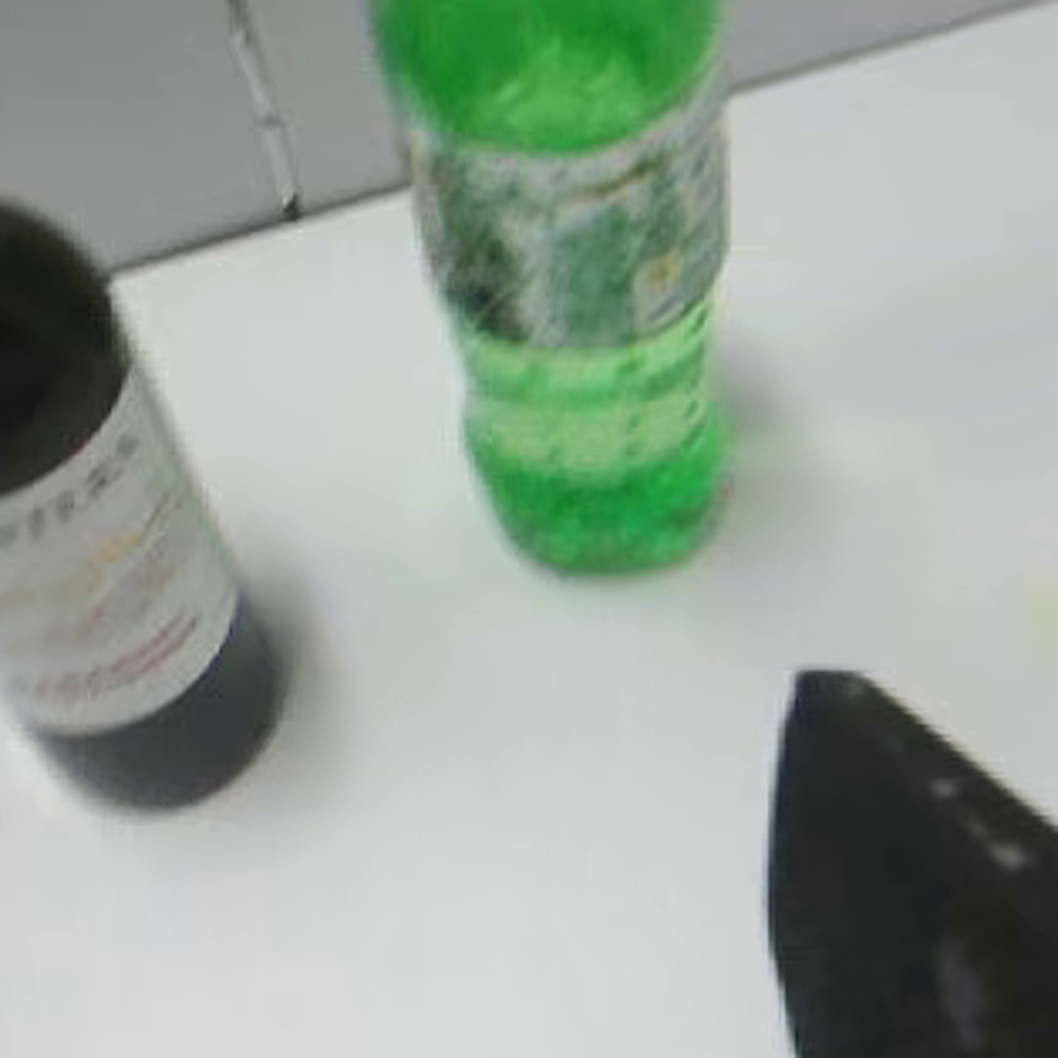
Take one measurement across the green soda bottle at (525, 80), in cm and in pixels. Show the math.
Physical span ≈ 6.2 cm
Opposite edges: (392, 85), (722, 73)
Span in the image = √((722 − 392)² + (85 − 73)²) = 330 px
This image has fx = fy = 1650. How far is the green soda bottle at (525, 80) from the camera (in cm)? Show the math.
Depth = focal length × physical span ÷ span in the image = 1650 × 6.2 ÷ 330 = 31.0 cm
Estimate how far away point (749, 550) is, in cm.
44.7
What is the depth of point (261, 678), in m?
0.421
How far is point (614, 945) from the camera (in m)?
0.384
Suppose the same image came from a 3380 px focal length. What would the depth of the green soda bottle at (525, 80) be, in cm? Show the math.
Depth = focal length × physical span ÷ span in the image = 3380 × 6.2 ÷ 330 = 63.5 cm
